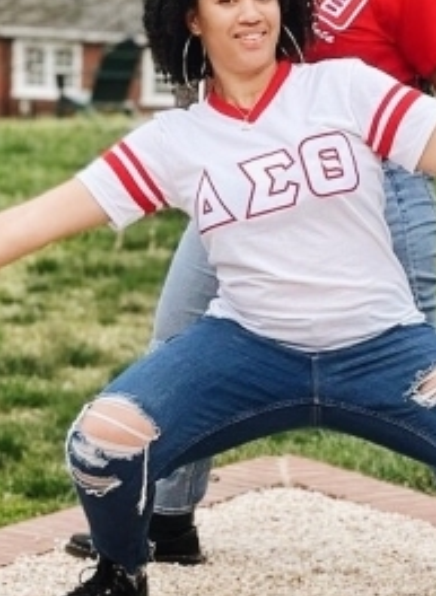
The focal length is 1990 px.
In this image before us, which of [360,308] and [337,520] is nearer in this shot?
[360,308]

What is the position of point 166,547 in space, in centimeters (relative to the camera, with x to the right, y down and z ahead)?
(-13, 61, 481)

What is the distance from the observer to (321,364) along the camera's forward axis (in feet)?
13.0

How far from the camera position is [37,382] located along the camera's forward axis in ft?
22.7

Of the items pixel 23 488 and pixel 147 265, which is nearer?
pixel 23 488

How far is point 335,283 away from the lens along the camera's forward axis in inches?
155

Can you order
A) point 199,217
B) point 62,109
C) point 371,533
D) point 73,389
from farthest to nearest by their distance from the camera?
point 62,109 > point 73,389 > point 371,533 > point 199,217

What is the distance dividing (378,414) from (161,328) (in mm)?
694

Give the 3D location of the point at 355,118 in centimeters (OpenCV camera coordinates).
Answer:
(27, -35, 389)

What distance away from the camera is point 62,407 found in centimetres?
659

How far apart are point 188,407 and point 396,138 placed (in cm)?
68

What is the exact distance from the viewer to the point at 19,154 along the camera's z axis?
509 inches

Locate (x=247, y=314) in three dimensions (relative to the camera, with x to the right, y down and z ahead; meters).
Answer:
(0.06, 0.03, 4.01)

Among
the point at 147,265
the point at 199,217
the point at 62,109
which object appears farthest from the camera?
the point at 62,109

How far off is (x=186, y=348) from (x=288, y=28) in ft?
2.21

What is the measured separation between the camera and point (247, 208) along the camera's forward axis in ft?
12.7

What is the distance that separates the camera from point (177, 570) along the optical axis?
4.76 m

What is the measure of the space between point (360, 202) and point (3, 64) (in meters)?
38.1

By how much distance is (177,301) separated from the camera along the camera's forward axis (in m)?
4.42

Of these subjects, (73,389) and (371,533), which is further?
(73,389)

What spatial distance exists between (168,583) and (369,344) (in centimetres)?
100

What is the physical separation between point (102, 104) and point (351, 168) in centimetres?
2699

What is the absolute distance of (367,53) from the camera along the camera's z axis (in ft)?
13.5
